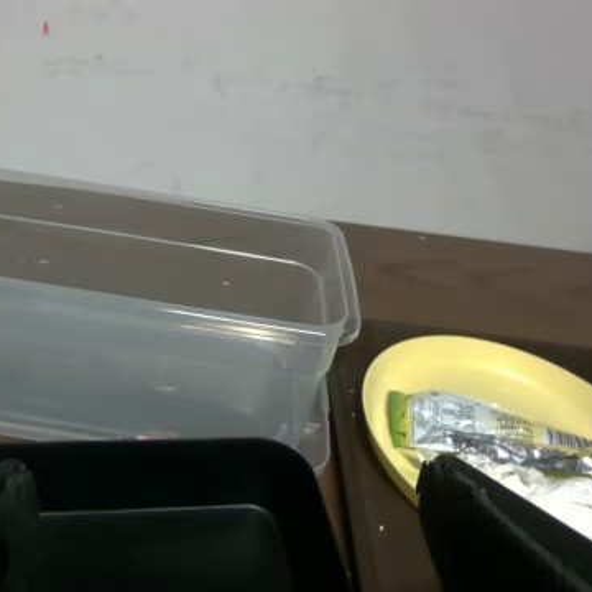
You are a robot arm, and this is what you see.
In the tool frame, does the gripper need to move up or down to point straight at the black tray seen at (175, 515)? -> It's down in the gripper's frame.
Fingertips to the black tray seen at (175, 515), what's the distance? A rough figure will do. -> The gap is 19 centimetres.
